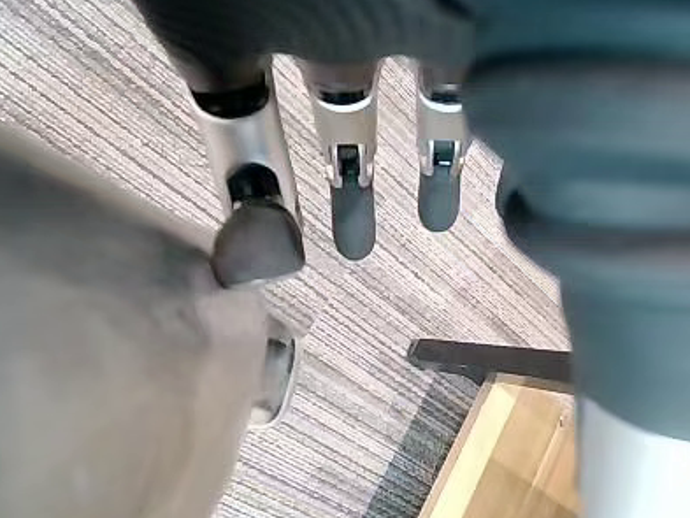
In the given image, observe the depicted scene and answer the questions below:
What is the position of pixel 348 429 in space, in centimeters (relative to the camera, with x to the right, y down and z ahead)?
(0.3, 15.5, 46.7)

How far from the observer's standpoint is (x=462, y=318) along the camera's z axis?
1.754ft

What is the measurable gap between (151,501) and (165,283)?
0.03 meters

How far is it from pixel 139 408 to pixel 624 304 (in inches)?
2.21

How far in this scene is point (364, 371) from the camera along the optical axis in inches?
18.83

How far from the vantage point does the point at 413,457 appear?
0.50 meters

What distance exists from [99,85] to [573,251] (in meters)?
0.42

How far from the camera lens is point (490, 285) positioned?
55.5cm

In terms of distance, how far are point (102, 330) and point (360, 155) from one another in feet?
0.30

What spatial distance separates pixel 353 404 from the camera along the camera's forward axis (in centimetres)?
47.1

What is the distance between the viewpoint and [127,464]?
0.06 metres

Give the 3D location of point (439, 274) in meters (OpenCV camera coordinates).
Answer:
(0.096, 0.016, 0.525)

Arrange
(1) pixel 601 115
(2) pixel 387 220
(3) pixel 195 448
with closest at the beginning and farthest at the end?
1. (1) pixel 601 115
2. (3) pixel 195 448
3. (2) pixel 387 220

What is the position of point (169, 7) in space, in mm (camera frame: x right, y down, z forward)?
(-23, -32, 75)

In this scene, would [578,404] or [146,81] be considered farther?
[146,81]

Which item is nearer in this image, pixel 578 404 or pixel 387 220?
pixel 578 404

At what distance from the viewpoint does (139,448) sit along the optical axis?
6.5 centimetres

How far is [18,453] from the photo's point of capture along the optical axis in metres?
0.05

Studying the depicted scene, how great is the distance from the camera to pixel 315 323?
18.11 inches

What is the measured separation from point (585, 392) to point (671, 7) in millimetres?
35

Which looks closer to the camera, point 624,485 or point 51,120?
point 624,485

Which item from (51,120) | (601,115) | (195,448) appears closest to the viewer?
(601,115)

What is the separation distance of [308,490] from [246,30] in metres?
0.44
